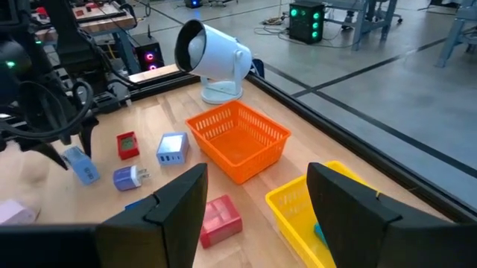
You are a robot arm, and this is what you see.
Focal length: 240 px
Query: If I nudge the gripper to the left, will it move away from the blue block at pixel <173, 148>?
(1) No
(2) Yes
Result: 1
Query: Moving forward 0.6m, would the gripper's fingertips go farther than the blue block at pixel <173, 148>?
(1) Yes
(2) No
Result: 1
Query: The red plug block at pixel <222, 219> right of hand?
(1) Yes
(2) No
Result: 2
